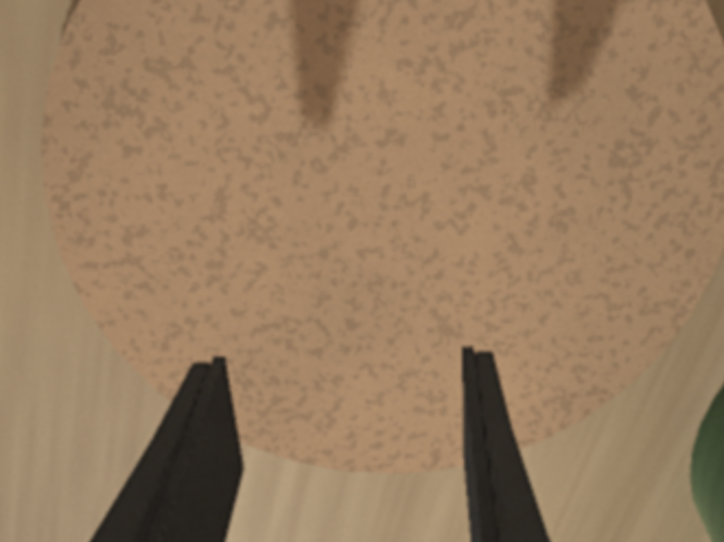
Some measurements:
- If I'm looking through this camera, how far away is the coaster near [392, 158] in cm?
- 12.1 cm.
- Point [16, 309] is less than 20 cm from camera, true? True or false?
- True.
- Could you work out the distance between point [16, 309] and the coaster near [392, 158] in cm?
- 6.3 cm.
